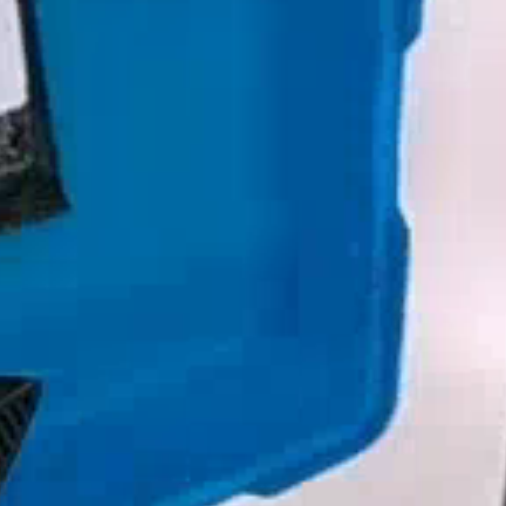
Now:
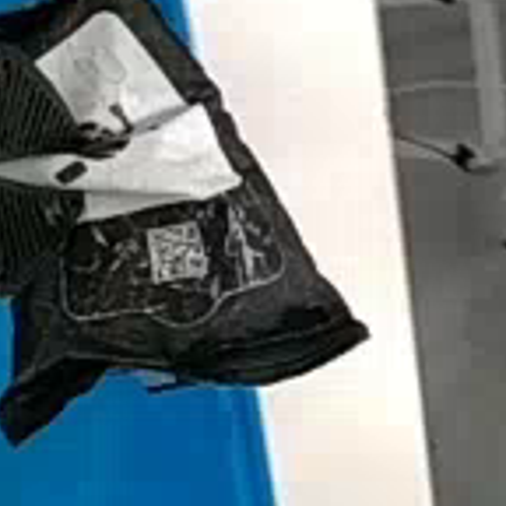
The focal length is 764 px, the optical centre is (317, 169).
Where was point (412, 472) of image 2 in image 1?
[501, 401]
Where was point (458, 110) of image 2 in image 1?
out of view
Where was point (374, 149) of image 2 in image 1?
out of view
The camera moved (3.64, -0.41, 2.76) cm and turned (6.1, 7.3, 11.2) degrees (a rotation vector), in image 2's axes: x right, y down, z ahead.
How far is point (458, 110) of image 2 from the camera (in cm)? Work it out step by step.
Match in image 1: out of view, so can't triangulate
Estimated depth ≈ 179.7 cm
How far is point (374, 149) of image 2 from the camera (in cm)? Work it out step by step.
Match in image 1: out of view, so can't triangulate
Estimated depth ≈ 47.0 cm
